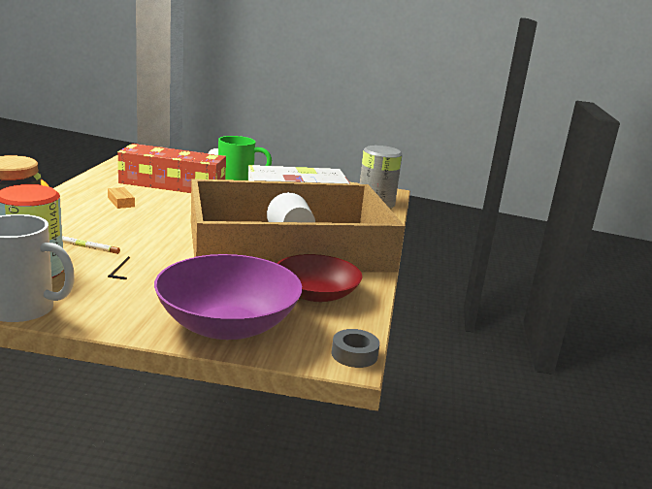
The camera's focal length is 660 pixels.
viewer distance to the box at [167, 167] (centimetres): 123
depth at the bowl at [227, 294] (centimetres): 86
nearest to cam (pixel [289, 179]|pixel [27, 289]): pixel [27, 289]
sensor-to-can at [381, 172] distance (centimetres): 123
